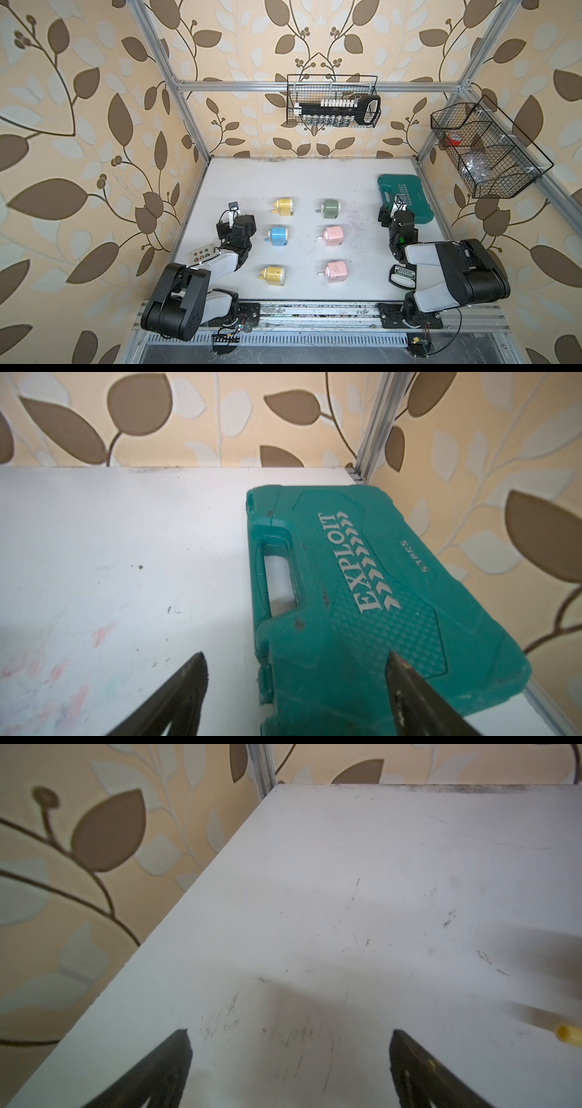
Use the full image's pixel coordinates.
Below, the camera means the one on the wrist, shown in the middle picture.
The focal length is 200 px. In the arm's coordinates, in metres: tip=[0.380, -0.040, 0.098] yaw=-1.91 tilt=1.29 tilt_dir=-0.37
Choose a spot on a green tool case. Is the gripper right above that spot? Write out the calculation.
Green tool case: pixel (361, 592)
Where the gripper would land: (288, 689)
Gap right in the image ≈ 0.060 m
Gap up in the image ≈ 0.069 m
Image right, in the arm's axes = (cos(yaw), sin(yaw)) = (cos(-1.91), sin(-1.91)) = (-0.333, -0.943)
Image up, in the arm's axes = (-sin(yaw), cos(yaw)) = (0.943, -0.333)
Move = gap right × image right + gap up × image up = 0.060 × (-0.333, -0.943) + 0.069 × (0.943, -0.333) = (0.045, -0.080) m
Target = tip + move = (0.380, -0.040) + (0.045, -0.080) = (0.425, -0.120) m
Distance to move = √(0.045² + (-0.080)²) = 0.092 m
Lined up (within 0.02 m)? 0.092 ≥ 0.02, so no
